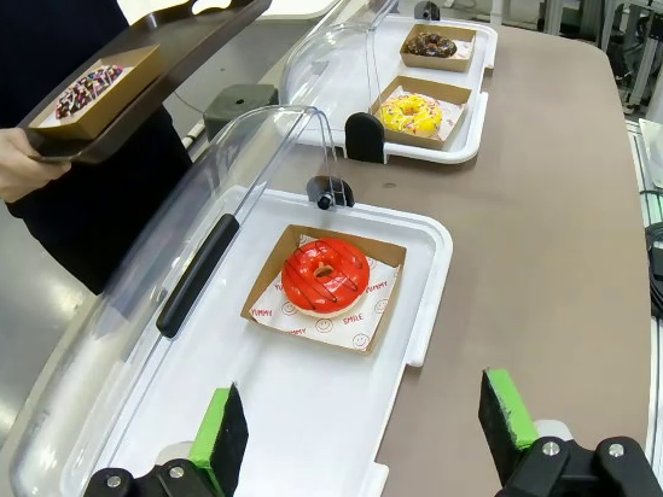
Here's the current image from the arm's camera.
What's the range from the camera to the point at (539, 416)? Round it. 37 centimeters from the camera.
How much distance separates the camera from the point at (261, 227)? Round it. 54 centimeters from the camera.
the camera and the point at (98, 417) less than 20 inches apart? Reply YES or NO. YES
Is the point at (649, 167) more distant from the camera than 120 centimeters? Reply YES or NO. NO
